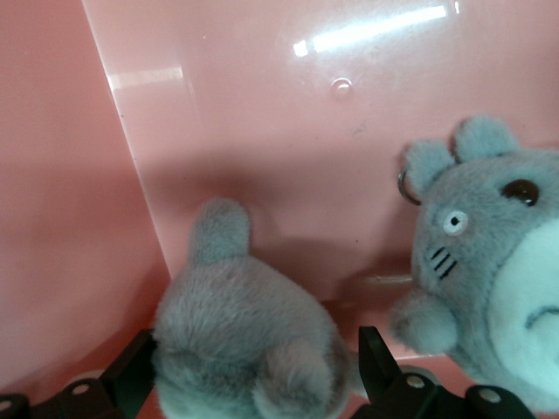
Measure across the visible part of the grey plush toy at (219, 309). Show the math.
Real size ≈ 7.0 cm
Edge pixels: (158, 309), (323, 309)
Size in pixels = 323 − 158 = 165 px
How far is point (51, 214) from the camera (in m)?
0.124
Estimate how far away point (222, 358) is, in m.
0.124
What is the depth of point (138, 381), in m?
0.127
